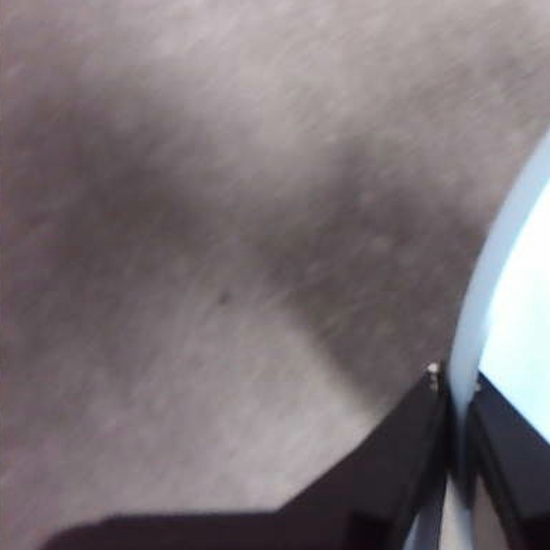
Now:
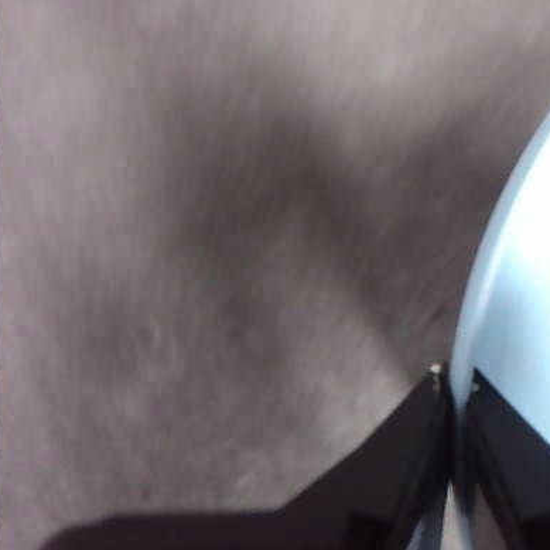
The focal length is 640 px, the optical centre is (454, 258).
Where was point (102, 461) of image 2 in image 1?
out of view
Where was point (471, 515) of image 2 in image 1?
on the gripper
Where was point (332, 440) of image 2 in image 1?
[92, 436]
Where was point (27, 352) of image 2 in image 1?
out of view
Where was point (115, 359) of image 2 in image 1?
out of view
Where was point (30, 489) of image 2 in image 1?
out of view
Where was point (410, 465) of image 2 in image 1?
on the gripper
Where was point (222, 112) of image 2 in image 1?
out of view
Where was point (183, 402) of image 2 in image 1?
out of view
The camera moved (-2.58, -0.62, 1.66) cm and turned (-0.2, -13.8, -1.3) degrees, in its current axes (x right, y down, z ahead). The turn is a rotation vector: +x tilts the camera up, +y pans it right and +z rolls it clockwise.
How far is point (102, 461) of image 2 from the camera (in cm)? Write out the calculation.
Same point in image 1: out of view, so can't triangulate
Estimated depth ≈ 21.9 cm
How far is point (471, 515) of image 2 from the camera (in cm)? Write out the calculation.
Same point in image 1: it moves with the camera, so can't triangulate
Estimated depth ≈ 10.9 cm
